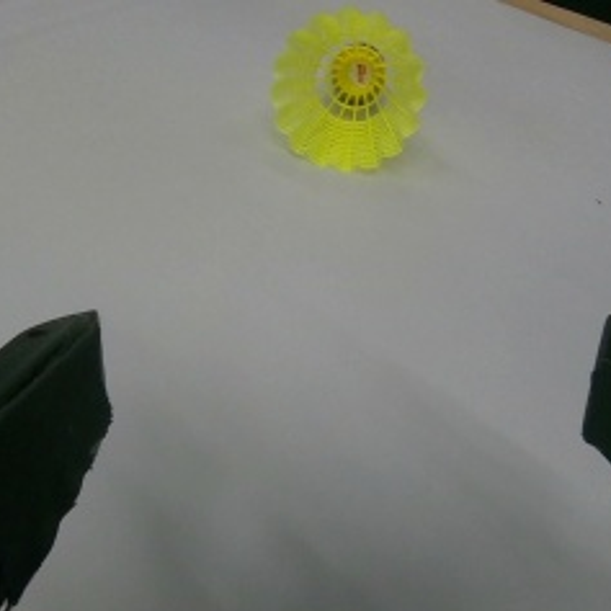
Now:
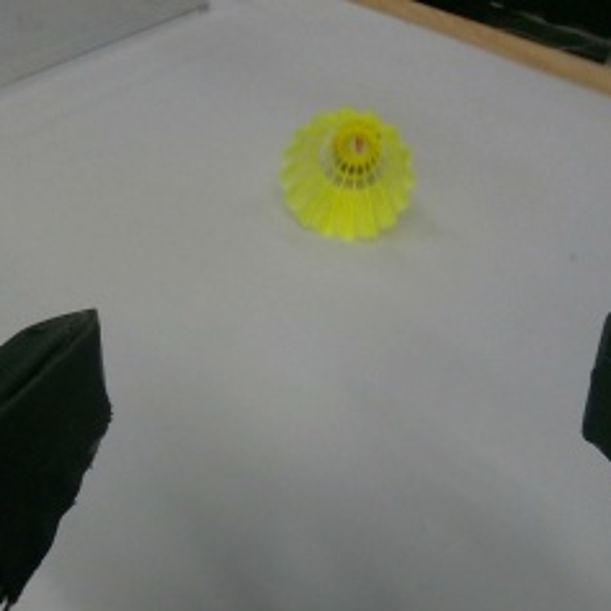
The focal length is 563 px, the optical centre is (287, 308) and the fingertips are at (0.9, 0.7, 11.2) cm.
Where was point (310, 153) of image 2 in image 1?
[306, 72]
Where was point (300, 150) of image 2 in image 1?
[294, 65]
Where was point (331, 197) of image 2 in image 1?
[328, 126]
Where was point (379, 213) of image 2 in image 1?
[382, 145]
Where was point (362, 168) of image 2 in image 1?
[363, 99]
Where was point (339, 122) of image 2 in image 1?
[339, 36]
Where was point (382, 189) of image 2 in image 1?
[386, 119]
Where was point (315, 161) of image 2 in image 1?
[311, 83]
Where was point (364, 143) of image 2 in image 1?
[367, 71]
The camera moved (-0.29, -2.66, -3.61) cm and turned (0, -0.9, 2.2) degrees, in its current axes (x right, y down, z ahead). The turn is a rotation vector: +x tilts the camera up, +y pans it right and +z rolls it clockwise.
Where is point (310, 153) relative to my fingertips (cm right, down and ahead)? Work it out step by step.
Match in image 1: (306, 72)
Lens distortion: small
Without the rotation = (306, 72) rotated by (0, 0.9, -2.2) degrees = (306, 71)
Disparity in y = 71 - 153 = -82 px
Pixels from centre = 71 - 308 = -237 px
Depth = (focal length * move down - pixels from centre * move ahead) / disparity = (563 * (-2.66) - (-237) * (-3.61)) / (-82) = (-1497.58 - 855.57) / (-82) = -2353.15 / (-82) = 28.7 cm
Right of the camera = (x - centre x) * depth / focal length = (310 - 287) * 28.7 / 563 = 1.2 cm
Down from the camera = (y - centre y) * depth / focal length = (153 - 308) * 28.7 / 563 = -7.9 cm
Offset = (right, down, depth) - fingertips = (1.2, -7.9, 28.7) - (0.9, 0.7, 11.2) = (0.3, -8.6, 17.5) cm
Is that point where the fingertips would close? no
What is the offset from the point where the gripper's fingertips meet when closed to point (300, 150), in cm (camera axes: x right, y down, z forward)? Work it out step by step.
Match in image 1: (294, 65)
Lens distortion: small
Without the rotation = (294, 65) rotated by (0, 0.9, -2.2) degrees = (294, 65)
Disparity in y = 65 - 150 = -85 px
Pixels from centre = 65 - 308 = -243 px
Depth = (focal length * move down - pixels from centre * move ahead) / disparity = (563 * (-2.66) - (-243) * (-3.61)) / (-85) = (-1497.58 - 877.23) / (-85) = -2374.81 / (-85) = 27.9 cm
Right of the camera = (x - centre x) * depth / focal length = (300 - 287) * 27.9 / 563 = 0.6 cm
Down from the camera = (y - centre y) * depth / focal length = (150 - 308) * 27.9 / 563 = -7.8 cm
Offset = (right, down, depth) - fingertips = (0.6, -7.8, 27.9) - (0.9, 0.7, 11.2) = (-0.3, -8.5, 16.7) cm
Is that point where the fingertips would close? no
